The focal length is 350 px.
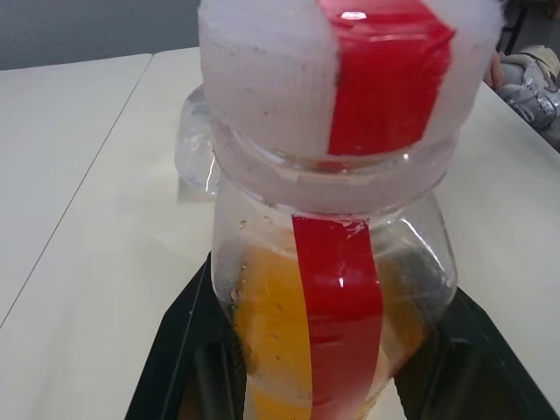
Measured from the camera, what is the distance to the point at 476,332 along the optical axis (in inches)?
2.54

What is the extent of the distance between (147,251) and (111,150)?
0.517 feet

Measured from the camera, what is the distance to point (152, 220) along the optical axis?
10.21 inches

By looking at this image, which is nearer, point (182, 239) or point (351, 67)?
point (351, 67)

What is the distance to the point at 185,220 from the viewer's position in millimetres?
255

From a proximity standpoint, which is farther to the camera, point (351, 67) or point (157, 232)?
point (157, 232)

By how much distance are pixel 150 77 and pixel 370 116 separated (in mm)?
474

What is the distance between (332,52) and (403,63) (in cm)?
1.5

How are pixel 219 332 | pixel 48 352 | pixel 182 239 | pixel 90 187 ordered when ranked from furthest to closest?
pixel 90 187
pixel 182 239
pixel 48 352
pixel 219 332

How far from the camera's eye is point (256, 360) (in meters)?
0.065

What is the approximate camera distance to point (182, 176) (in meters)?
0.282

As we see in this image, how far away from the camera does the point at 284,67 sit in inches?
2.62

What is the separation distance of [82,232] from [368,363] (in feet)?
0.853

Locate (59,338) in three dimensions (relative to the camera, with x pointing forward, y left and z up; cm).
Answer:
(19.7, 13.0, -7.6)

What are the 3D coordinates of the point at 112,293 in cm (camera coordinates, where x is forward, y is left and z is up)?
(21.6, 10.8, -5.4)

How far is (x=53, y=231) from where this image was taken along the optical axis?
265mm

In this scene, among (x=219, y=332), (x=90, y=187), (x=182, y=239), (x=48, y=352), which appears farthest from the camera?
(x=90, y=187)

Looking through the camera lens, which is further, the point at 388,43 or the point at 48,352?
the point at 48,352

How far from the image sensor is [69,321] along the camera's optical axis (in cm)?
20.4

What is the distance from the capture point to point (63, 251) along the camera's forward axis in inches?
9.74

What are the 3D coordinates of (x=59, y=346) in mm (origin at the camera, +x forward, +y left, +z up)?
(193, 128, -79)

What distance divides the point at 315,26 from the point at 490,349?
6.9cm
